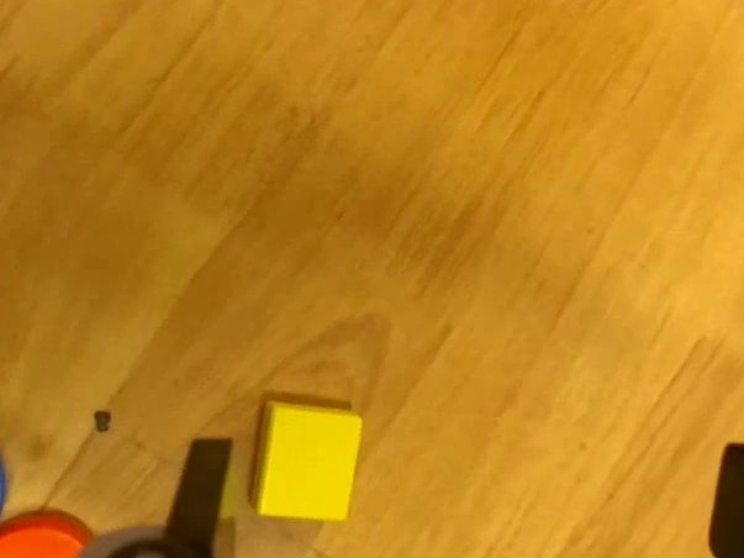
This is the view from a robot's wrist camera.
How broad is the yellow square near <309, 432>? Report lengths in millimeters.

Something like 29mm.

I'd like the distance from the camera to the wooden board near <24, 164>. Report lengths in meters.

Looks like 0.245m.

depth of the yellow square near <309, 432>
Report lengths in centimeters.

26.8cm from the camera.

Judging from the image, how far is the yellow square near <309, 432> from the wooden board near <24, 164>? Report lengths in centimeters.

Approximately 10.9cm.

